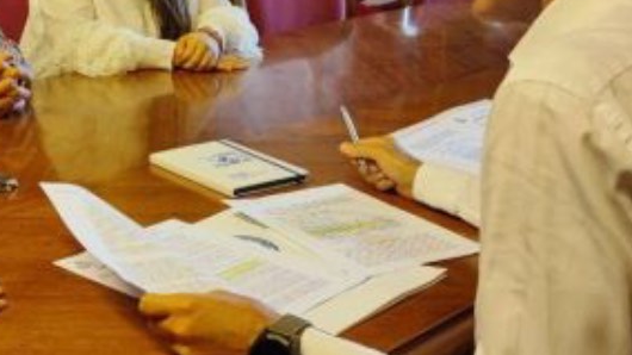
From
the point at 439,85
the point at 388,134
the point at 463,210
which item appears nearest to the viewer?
the point at 463,210

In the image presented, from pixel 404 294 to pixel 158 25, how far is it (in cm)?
170

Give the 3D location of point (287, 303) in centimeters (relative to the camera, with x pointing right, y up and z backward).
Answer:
(-3, -14, -113)

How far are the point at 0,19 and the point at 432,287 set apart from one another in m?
1.82

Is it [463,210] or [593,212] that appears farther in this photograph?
[463,210]

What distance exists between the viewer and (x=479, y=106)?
2028mm

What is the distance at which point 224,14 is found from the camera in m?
2.48

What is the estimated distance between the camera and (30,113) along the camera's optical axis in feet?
6.10

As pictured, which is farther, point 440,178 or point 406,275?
point 440,178

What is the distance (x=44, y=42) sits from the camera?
254 cm

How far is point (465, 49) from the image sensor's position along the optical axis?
253 cm

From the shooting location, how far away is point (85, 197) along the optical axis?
4.50ft

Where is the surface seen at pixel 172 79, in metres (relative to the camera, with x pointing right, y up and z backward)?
(-0.32, 0.22, -2.18)

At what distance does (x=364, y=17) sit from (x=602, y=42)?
2042 millimetres

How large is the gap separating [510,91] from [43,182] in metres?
0.84

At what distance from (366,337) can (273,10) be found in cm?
204

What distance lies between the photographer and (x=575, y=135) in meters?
0.82

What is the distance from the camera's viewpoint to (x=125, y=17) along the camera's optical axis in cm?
267

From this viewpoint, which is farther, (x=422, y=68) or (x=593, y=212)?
(x=422, y=68)

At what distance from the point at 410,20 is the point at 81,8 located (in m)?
0.94

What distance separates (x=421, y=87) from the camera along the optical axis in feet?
7.12

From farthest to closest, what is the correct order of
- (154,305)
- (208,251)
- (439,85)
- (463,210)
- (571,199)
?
(439,85), (463,210), (208,251), (154,305), (571,199)

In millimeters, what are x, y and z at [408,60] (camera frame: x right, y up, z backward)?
(216, 280, -2401)
